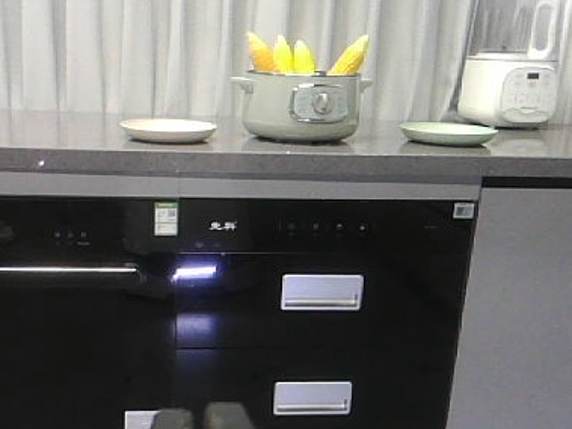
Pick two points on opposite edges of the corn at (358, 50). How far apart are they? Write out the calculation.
Physical size ≈ 9.6 cm
Edge pixels: (339, 74), (369, 38)
Size in pixels = √((369 − 339)² + (74 − 38)²) = 47 px
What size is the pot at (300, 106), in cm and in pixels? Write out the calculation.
Physical size ≈ 22.9 cm
Edge pixels: (244, 105), (359, 109)
Size in pixels = √((359 − 244)² + (109 − 105)²) = 115 px
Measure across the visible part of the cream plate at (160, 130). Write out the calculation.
Physical size ≈ 17.4 cm
Edge pixels: (126, 130), (215, 130)
Size in pixels = 215 − 126 = 89 px
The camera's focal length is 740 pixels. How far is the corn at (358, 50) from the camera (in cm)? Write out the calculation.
Distance = focal length × physical size ÷ size in pixels = 740 × 9.6 ÷ 47 = 151.1 cm
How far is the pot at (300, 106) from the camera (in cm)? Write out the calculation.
Distance = focal length × physical size ÷ size in pixels = 740 × 22.9 ÷ 115 = 147.4 cm
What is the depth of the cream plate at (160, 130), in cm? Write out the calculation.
Distance = focal length × physical size ÷ size in pixels = 740 × 17.4 ÷ 89 = 144.7 cm
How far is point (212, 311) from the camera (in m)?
1.475
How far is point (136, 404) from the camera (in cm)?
151.7
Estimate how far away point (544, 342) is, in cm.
156.1
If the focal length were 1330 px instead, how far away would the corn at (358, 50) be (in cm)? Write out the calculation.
Distance = focal length × physical size ÷ size in pixels = 1330 × 9.6 ÷ 47 = 271.7 cm
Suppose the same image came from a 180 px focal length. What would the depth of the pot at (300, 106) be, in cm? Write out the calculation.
Distance = focal length × physical size ÷ size in pixels = 180 × 22.9 ÷ 115 = 35.8 cm
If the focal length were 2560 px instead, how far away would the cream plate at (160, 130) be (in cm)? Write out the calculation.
Distance = focal length × physical size ÷ size in pixels = 2560 × 17.4 ÷ 89 = 500.5 cm
